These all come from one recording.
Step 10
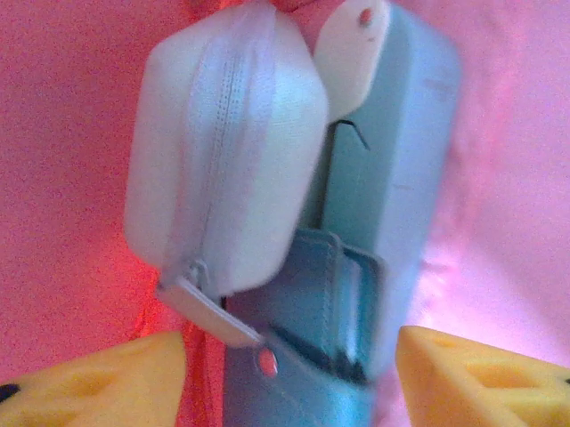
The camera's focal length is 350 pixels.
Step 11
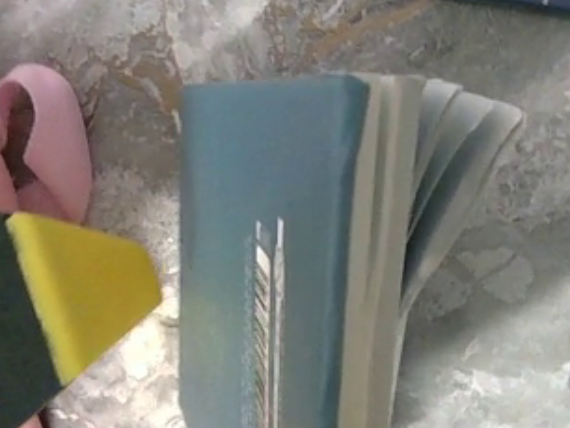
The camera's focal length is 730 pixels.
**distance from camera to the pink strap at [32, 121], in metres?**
about 0.248 m

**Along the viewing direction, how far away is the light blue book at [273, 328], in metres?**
about 0.082 m

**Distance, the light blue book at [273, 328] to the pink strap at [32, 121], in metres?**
about 0.191 m

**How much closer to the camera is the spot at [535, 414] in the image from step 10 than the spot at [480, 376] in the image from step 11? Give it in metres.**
0.103 m

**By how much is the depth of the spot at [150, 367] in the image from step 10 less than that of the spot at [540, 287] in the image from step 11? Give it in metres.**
0.077 m

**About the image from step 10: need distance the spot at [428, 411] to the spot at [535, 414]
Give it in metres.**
about 0.022 m

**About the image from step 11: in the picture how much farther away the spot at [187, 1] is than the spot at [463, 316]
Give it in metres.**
about 0.049 m

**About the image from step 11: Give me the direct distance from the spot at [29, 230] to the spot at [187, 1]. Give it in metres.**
about 0.097 m

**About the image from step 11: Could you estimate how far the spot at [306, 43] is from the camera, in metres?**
about 0.186 m

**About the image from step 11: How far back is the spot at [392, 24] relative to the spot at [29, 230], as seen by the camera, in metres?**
about 0.027 m

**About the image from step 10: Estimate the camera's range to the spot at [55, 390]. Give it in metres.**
about 0.066 m

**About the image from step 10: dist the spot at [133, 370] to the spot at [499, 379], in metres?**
about 0.075 m

